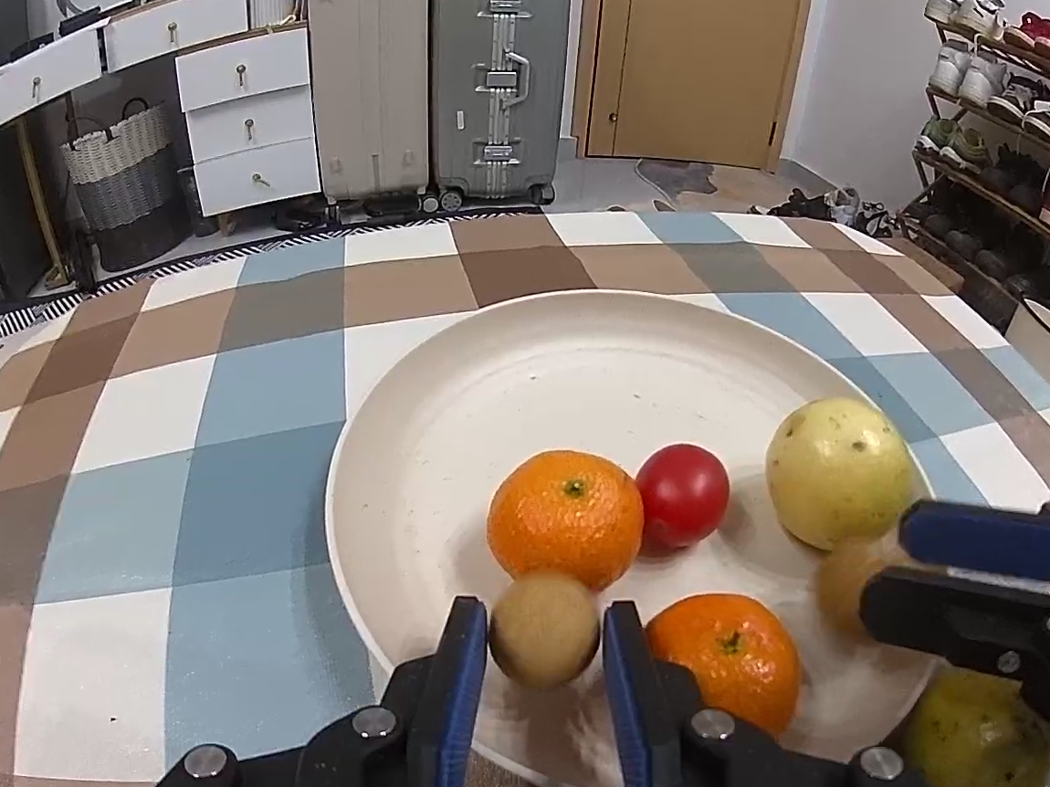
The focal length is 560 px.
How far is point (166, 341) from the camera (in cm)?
23.9
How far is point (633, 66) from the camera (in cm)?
170.9
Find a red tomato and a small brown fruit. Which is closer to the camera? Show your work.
Red tomato: at (683, 494), depth ≈ 15.5 cm
Small brown fruit: at (544, 642), depth ≈ 11.1 cm
Compare the depths: 11.1 < 15.5
Closer: small brown fruit
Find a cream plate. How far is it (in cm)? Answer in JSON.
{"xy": [560, 375], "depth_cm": 22.3}
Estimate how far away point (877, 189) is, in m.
1.690
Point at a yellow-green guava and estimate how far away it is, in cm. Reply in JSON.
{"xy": [836, 471], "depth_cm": 14.3}
